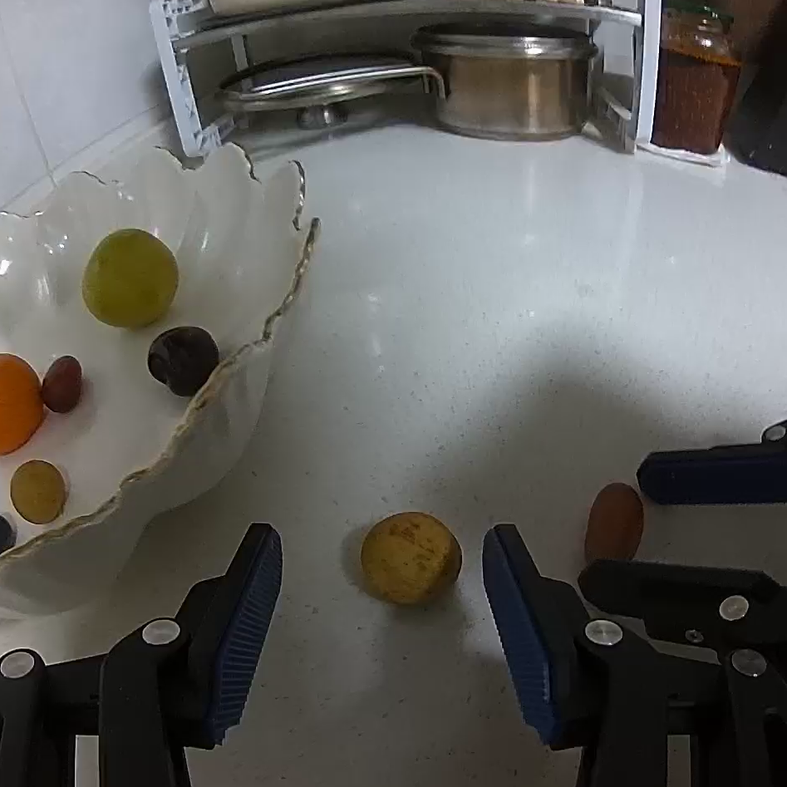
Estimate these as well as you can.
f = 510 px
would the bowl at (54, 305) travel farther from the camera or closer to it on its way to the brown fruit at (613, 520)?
closer
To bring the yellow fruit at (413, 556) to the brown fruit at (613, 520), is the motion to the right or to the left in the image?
right
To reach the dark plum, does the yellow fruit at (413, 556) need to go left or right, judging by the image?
left
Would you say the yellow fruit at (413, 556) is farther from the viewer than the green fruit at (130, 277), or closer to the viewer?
closer
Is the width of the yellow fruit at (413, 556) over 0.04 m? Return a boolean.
False
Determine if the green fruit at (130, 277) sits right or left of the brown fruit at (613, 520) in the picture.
left
